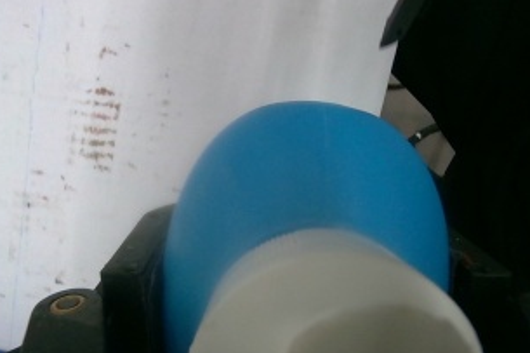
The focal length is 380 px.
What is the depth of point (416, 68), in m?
0.473
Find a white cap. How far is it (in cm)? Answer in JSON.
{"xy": [334, 334], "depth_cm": 5.0}
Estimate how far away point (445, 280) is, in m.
0.078
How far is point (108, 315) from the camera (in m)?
0.074
